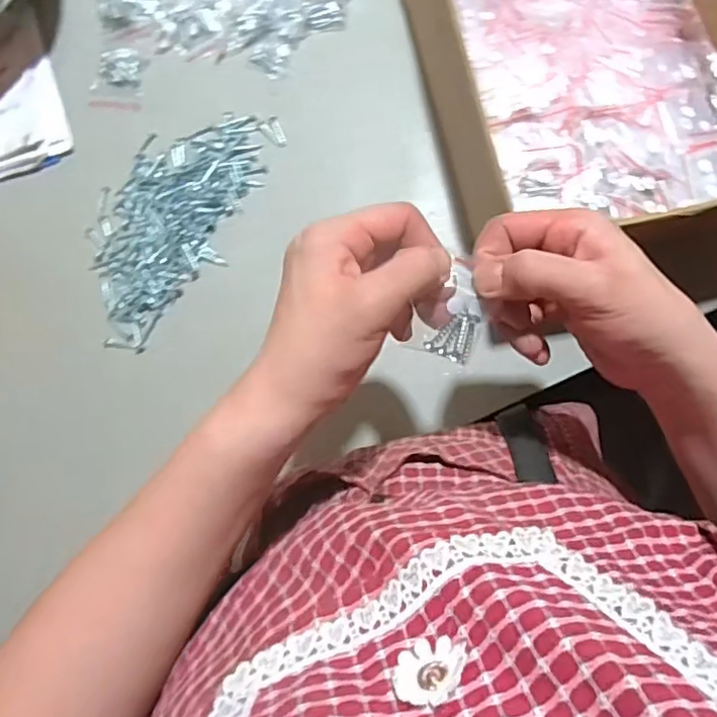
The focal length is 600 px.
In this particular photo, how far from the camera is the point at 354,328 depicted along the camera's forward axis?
0.268 meters

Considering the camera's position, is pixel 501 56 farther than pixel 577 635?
Yes

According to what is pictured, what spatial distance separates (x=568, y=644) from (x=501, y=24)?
1.581 feet

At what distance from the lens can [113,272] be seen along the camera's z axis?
0.514 m

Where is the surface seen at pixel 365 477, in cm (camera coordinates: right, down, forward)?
(0.6, 6.7, 38.3)

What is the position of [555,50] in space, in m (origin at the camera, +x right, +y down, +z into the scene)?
(0.173, -0.269, 0.476)

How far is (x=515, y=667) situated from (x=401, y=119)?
0.435 meters

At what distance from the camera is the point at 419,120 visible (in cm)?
51.7

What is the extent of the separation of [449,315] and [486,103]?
0.859 feet

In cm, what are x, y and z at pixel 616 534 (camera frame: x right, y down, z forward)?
(11.9, 7.7, 28.9)

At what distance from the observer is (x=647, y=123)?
47.5 cm

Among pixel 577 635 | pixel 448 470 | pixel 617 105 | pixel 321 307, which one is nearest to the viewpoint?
pixel 577 635

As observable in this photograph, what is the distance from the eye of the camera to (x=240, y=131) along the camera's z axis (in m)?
0.519

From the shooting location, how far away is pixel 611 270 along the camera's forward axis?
10.85 inches

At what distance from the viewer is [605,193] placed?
1.589 feet

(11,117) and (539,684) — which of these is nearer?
(539,684)

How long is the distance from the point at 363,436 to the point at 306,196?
0.208 m

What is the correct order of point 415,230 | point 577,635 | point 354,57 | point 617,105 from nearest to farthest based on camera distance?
1. point 577,635
2. point 415,230
3. point 617,105
4. point 354,57

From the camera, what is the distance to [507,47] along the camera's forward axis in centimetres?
48.6

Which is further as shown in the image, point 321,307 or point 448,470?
point 448,470

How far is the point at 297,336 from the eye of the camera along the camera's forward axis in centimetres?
28.3

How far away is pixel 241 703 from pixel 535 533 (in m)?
0.125

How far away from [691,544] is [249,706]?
20.1cm
